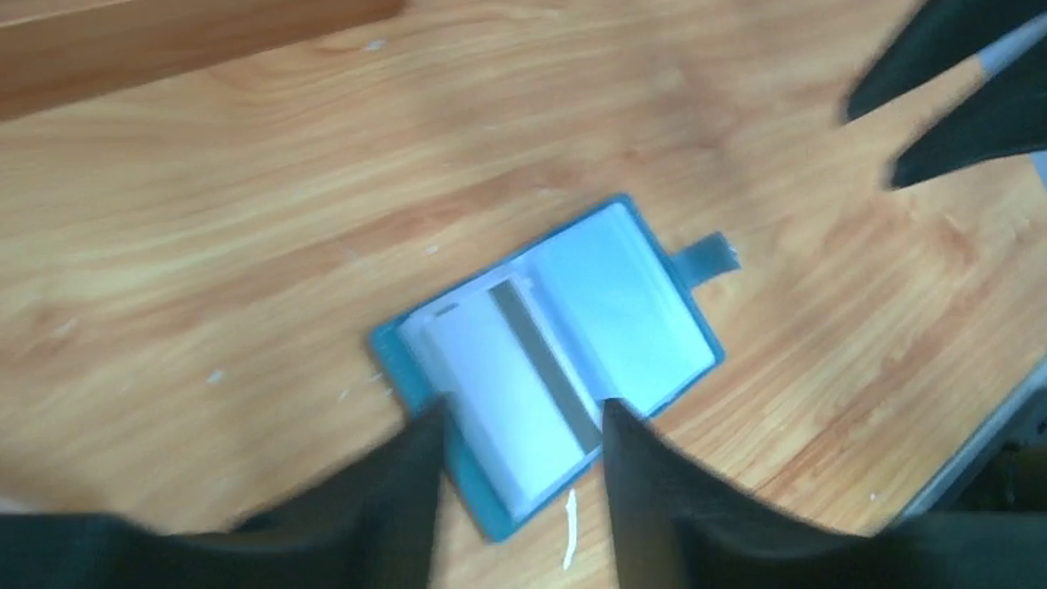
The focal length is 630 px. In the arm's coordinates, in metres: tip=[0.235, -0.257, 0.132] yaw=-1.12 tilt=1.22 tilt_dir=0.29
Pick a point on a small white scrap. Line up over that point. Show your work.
Small white scrap: pixel (571, 502)
Spot straight below the gripper: (404, 459)
Offset right in the picture ≈ 0.078 m
Offset up in the picture ≈ -0.015 m
Picture right, in the arm's axes = (cos(yaw), sin(yaw)) = (cos(-1.12), sin(-1.12)) = (0.436, -0.900)
Picture up, in the arm's axes = (-sin(yaw), cos(yaw)) = (0.900, 0.436)
Move = offset right * picture right + offset up * picture up = 0.078 * (0.436, -0.900) + (-0.015) * (0.900, 0.436) = (0.021, -0.077) m
New position = tip + move = (0.235, -0.257) + (0.021, -0.077) = (0.256, -0.334) m
Length of the move = sqrt(0.021^2 + (-0.077)^2) = 0.080 m
Lined up already (within 0.02 m)? 0.080 >= 0.02, so no
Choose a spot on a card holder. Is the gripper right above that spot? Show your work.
Card holder: pixel (571, 329)
Spot straight below the gripper: (404, 459)
Offset right in the picture ≈ 0.070 m
Offset up in the picture ≈ 0.063 m
Picture right, in the arm's axes = (cos(yaw), sin(yaw)) = (cos(-1.12), sin(-1.12)) = (0.436, -0.900)
Picture up, in the arm's axes = (-sin(yaw), cos(yaw)) = (0.900, 0.436)
Move = offset right * picture right + offset up * picture up = 0.070 * (0.436, -0.900) + 0.063 * (0.900, 0.436) = (0.087, -0.036) m
New position = tip + move = (0.235, -0.257) + (0.087, -0.036) = (0.322, -0.293) m
Length of the move = sqrt(0.087^2 + (-0.036)^2) = 0.094 m
Lined up (within 0.02 m)? 0.094 >= 0.02, so no
